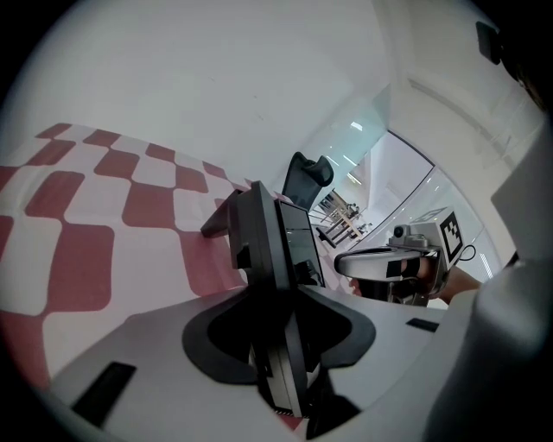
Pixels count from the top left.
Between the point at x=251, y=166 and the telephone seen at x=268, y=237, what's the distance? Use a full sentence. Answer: The real-world distance between the point at x=251, y=166 and the telephone seen at x=268, y=237 is approximately 1059 mm.
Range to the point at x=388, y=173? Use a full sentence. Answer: In camera coordinates, the point at x=388, y=173 has a depth of 2133 mm.
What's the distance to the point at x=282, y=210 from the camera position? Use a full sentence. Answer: By my estimate, the point at x=282, y=210 is 143 mm from the camera.
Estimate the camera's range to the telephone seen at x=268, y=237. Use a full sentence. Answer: By my estimate, the telephone seen at x=268, y=237 is 100 mm from the camera.
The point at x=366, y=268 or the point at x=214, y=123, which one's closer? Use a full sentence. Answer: Of the point at x=214, y=123 and the point at x=366, y=268, the one in front from the camera's view is the point at x=366, y=268.
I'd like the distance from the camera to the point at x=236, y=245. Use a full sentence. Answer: In this image, the depth of the point at x=236, y=245 is roughly 111 mm.
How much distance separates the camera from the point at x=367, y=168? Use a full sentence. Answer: Along the camera's viewing axis, the point at x=367, y=168 is 2480 mm out.
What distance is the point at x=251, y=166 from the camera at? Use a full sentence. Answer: The z-distance from the camera to the point at x=251, y=166 is 1020 mm.
